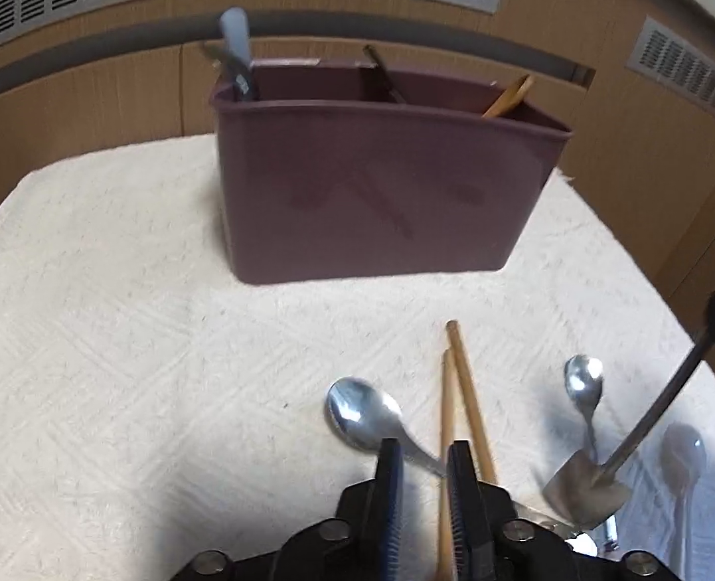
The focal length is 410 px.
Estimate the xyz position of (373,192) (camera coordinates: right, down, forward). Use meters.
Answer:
(0.007, -0.049, 0.198)

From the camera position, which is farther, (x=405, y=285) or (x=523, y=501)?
(x=405, y=285)

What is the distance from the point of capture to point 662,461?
0.545ft

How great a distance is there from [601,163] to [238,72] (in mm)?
499

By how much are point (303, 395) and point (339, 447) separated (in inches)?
1.18

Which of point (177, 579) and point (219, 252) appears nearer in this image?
point (177, 579)

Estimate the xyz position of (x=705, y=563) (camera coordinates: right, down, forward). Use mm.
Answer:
(180, 141, 118)

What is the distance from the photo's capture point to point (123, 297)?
0.687ft

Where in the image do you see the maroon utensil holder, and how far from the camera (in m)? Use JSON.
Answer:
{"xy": [379, 185], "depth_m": 0.196}

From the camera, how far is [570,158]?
46.6cm

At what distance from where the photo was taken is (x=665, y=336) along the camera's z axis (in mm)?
239

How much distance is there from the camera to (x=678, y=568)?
11.9cm

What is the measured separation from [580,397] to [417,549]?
0.406ft

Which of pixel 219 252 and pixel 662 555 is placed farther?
pixel 219 252

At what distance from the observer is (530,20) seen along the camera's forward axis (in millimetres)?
330

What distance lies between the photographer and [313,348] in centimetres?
20.0

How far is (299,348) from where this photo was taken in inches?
7.86

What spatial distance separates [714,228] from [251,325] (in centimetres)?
81.5

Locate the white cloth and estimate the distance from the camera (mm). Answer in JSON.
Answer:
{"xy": [87, 306], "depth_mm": 202}
